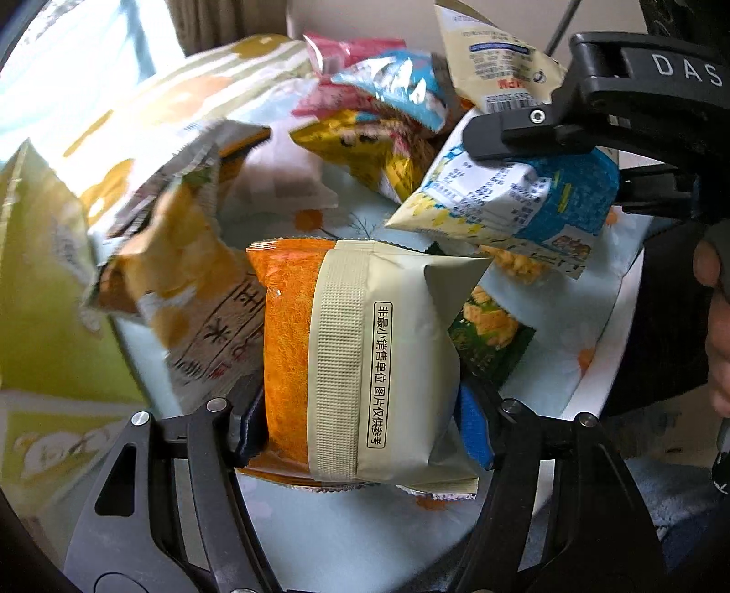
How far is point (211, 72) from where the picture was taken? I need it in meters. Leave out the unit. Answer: 0.647
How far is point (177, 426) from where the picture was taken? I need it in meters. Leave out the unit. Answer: 0.064
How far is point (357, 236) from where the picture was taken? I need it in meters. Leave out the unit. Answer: 0.206
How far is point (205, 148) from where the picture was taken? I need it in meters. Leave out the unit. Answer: 0.135
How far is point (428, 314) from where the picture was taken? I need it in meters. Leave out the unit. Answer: 0.079
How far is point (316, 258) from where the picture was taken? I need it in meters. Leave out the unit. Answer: 0.088
